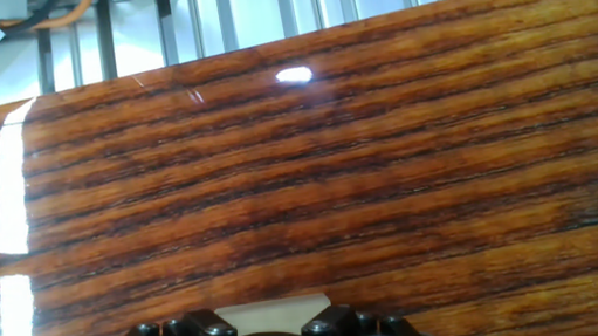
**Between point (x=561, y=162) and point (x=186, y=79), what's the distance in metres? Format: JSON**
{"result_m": 0.236}

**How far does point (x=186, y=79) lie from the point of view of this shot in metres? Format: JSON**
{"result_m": 0.335}

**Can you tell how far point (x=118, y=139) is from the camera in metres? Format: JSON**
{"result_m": 0.327}

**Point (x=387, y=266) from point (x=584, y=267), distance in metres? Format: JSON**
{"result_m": 0.113}

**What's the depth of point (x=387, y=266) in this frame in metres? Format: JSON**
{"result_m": 0.314}

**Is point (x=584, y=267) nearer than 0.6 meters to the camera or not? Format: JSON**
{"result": true}

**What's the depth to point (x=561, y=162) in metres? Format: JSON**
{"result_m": 0.327}

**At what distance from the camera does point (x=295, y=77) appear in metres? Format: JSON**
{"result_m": 0.336}

